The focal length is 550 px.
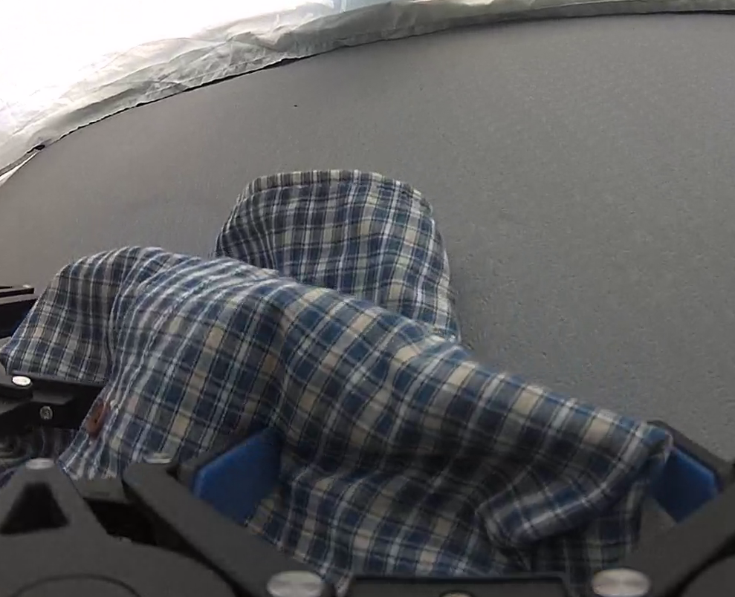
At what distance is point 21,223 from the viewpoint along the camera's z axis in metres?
0.533

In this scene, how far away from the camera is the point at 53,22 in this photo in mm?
556

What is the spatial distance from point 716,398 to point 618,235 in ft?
0.251

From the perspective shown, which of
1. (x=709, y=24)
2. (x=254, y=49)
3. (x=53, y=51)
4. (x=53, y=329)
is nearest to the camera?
(x=53, y=329)

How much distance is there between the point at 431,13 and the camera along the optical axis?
36.5 centimetres

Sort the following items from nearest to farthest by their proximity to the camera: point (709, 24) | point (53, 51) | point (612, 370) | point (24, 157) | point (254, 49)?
1. point (612, 370)
2. point (709, 24)
3. point (254, 49)
4. point (53, 51)
5. point (24, 157)

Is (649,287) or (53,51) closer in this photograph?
(649,287)

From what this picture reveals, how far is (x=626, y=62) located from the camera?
0.260 meters

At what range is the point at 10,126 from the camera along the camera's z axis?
0.726m

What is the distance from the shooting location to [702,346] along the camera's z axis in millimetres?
151

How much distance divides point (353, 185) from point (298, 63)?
311 millimetres

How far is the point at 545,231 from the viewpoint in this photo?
0.209 metres

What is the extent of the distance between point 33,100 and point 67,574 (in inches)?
33.86

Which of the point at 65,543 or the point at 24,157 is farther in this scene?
the point at 24,157

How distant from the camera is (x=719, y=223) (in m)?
0.175

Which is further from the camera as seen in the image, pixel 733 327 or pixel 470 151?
pixel 470 151

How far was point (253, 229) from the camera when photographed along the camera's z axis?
0.192 meters

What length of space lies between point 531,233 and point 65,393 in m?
0.195

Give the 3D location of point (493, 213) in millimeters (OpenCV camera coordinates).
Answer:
(52, -36, 227)

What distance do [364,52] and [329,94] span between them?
0.199 ft

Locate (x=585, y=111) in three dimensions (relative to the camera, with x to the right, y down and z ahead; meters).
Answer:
(0.105, -0.094, 0.247)

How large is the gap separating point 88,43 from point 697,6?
64.9cm

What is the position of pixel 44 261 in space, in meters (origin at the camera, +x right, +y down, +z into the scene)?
(-0.282, -0.030, 0.419)
